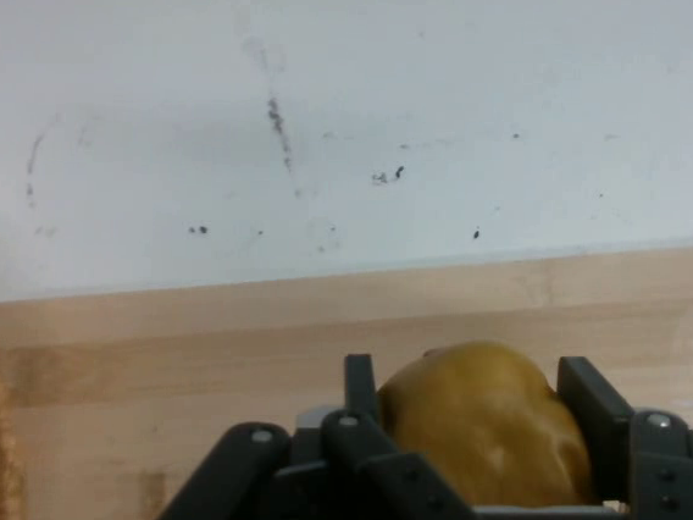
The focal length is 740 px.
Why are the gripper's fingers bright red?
The gripper's fingers are black, not bright red.
Which sits closer to the camera, the point at x=201, y=331 or pixel x=370, y=65, in this frame? Tell me briefly.
The nearer one is the point at x=201, y=331.
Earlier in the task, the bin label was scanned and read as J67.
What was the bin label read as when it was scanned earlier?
The bin label was read as J67.
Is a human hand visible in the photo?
No, there is no human hand visible in the photo.
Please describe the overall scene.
A black gripper at the bottom of the view has a rounded, glossy, yellowish-brown object between its fingers. Behind it lies a light wooden surface, and beyond that is a white surface with scattered dark marks and scuffs.
Where along the depth axis is the white table at x=384, y=87, counting from the camera? Tell me briefly.
Roughly 33.1 centimetres.
